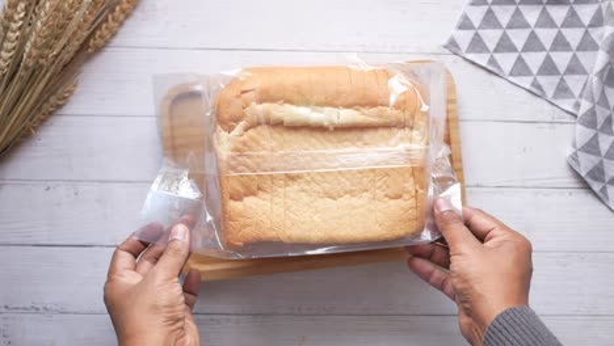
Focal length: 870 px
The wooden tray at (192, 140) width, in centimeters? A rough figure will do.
About 33 cm
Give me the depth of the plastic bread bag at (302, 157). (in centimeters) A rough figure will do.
About 90 cm
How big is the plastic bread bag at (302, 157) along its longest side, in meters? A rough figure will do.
About 0.30 m
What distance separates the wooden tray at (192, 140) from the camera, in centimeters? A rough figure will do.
About 95 cm
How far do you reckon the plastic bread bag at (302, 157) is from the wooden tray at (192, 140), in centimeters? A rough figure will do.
About 13 cm
